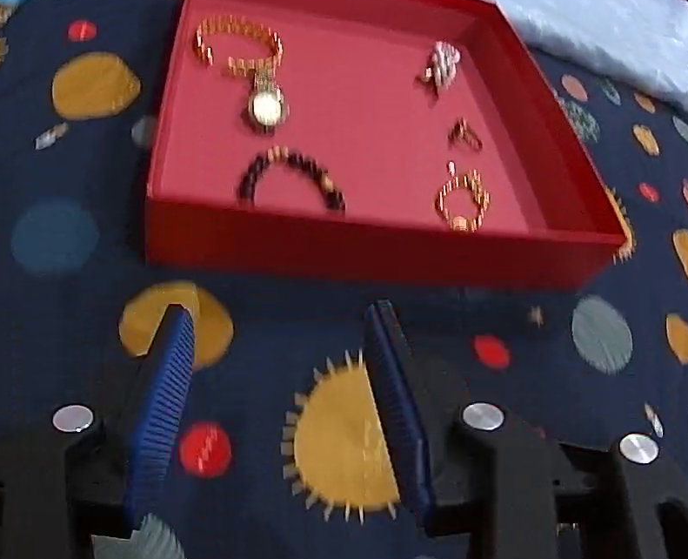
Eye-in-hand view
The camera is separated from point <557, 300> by 11.5 in.
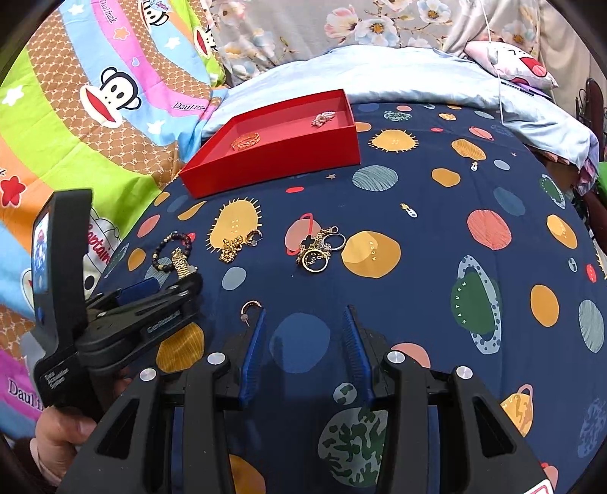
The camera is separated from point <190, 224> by 10.9 in.
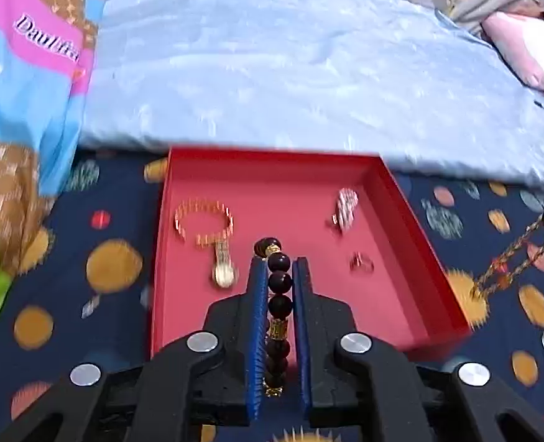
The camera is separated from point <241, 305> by 3.9 in.
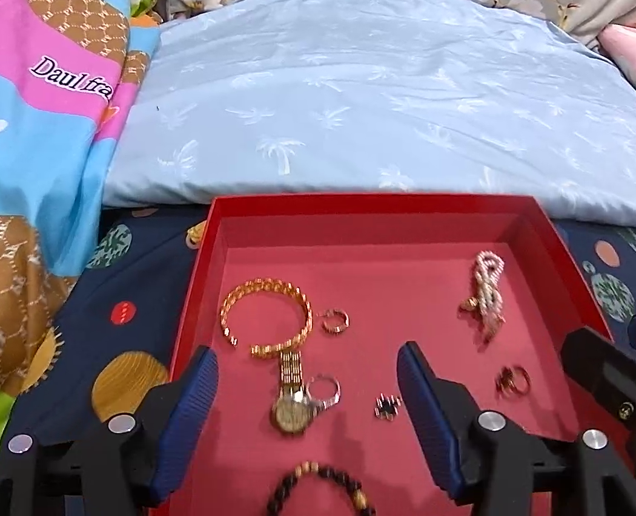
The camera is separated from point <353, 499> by 6.2 in.
